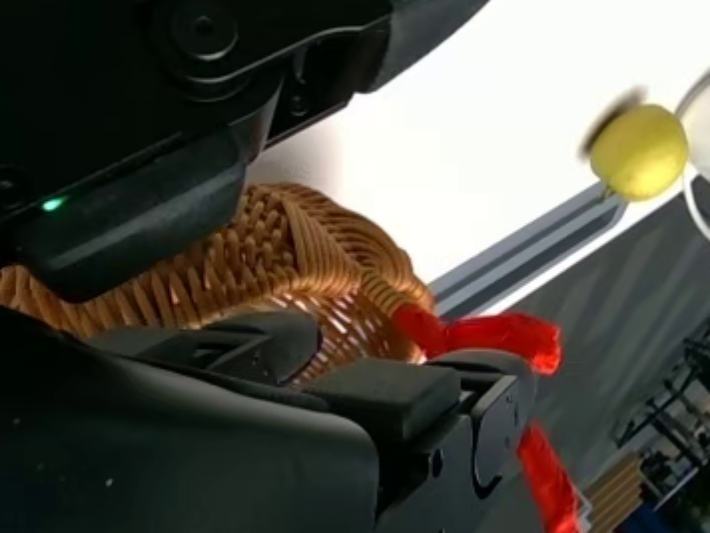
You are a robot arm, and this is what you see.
For the yellow-green apple at column 641, row 148 and point column 94, row 178, how much farther from the camera is the first?
(A) 212 mm (B) 432 mm
B
In terms of distance to the camera, which is greater: point column 66, row 86 or point column 641, row 122?
(A) point column 641, row 122 (B) point column 66, row 86
A
What's the as-the-crow-flies distance from point column 561, row 120 to the yellow-green apple at column 641, row 148?
(A) 70 mm (B) 38 mm
A
I'd like the distance from the camera to point column 74, row 184.
(A) 36 mm (B) 72 mm
B
From the camera's viewpoint, is point column 6, row 104 closer in than point column 561, row 120?
(A) No (B) Yes
B
what's the real distance point column 541, row 76 to point column 6, row 104
(A) 600 mm (B) 386 mm
B
